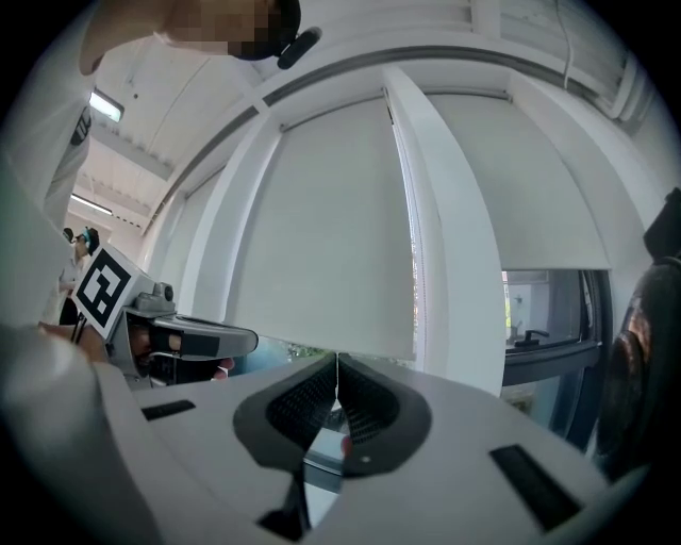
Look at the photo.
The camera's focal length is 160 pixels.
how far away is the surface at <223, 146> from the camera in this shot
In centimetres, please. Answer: 103.5 centimetres
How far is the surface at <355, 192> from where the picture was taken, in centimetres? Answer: 52.2 centimetres
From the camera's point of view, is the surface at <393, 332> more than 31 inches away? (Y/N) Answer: N
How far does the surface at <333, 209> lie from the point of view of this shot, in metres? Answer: 0.536 metres
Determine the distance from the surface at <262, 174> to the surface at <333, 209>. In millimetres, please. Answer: 625 millimetres
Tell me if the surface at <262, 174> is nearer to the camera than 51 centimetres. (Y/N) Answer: N
